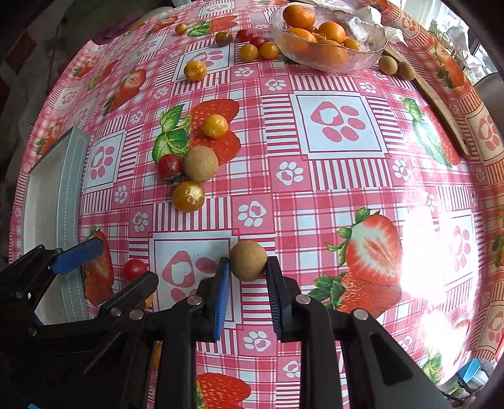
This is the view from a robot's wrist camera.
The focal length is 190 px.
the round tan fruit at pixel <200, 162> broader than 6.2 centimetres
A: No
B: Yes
A
